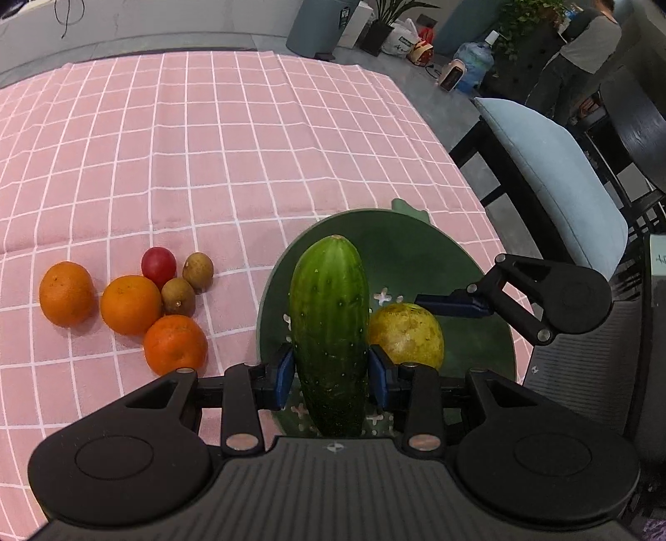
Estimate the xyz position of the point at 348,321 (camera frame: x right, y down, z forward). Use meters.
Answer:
(0.005, 0.016, 0.113)

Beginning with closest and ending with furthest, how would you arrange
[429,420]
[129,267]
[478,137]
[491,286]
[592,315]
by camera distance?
[429,420], [592,315], [491,286], [129,267], [478,137]

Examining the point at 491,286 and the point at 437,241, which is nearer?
the point at 491,286

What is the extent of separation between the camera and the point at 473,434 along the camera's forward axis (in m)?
0.059

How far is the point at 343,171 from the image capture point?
321 millimetres

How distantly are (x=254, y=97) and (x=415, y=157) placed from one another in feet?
0.741

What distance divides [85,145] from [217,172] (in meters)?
0.152

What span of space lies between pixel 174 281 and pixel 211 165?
0.428 ft

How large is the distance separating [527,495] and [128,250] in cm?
25.8

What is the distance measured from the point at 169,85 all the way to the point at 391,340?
0.375 m

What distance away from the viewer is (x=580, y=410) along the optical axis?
0.093 metres

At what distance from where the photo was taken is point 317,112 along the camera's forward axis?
1.165ft

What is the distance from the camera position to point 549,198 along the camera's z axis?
42.9 centimetres

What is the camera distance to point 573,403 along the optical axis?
0.098m

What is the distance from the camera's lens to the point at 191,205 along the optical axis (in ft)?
0.772

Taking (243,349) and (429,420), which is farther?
(243,349)

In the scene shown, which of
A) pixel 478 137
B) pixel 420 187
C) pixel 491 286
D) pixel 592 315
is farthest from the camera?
pixel 478 137

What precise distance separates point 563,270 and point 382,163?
0.266 m

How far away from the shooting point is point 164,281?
0.616 feet

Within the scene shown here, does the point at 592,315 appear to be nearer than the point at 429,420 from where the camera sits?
No

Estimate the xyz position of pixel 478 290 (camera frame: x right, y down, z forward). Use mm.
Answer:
(87, 8, 173)

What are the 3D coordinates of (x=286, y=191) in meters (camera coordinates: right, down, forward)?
(-0.046, -0.080, 0.279)

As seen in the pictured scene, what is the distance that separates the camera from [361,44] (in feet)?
4.654
